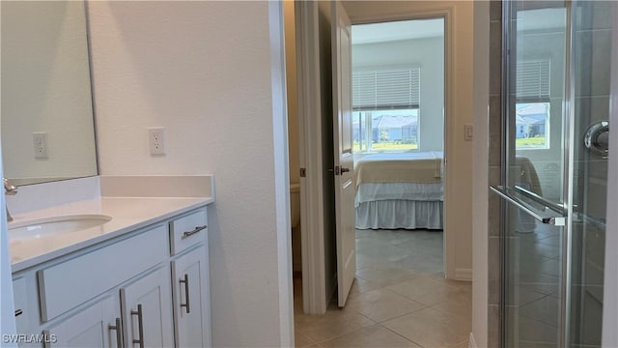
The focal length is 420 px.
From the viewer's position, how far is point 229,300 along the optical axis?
5.53 ft

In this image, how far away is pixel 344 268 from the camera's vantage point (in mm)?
2707

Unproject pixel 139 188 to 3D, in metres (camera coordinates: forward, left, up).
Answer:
(1.73, 0.69, -0.06)

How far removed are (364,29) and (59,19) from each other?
5.14m

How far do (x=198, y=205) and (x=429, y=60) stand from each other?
21.2ft

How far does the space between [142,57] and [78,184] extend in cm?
56

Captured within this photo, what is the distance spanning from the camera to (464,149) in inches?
123

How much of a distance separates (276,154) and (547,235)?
3.25 ft

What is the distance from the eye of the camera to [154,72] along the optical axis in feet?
5.56

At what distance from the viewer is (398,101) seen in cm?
741

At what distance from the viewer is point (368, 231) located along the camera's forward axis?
4.86 meters

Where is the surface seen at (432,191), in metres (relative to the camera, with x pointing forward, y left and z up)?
(4.64, -1.35, -0.20)

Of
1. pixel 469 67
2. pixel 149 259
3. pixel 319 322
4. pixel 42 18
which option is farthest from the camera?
pixel 469 67

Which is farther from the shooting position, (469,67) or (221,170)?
(469,67)

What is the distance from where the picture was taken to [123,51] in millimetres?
1712

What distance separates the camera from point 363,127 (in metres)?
7.62

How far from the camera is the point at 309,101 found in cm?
247

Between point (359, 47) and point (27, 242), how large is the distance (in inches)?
270

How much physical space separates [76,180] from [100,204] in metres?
0.15

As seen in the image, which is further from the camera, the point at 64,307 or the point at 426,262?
the point at 426,262

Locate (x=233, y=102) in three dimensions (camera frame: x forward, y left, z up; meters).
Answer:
(1.64, 0.29, 0.28)

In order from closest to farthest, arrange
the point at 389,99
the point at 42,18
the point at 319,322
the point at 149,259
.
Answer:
the point at 149,259
the point at 42,18
the point at 319,322
the point at 389,99

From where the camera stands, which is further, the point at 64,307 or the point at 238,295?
the point at 238,295
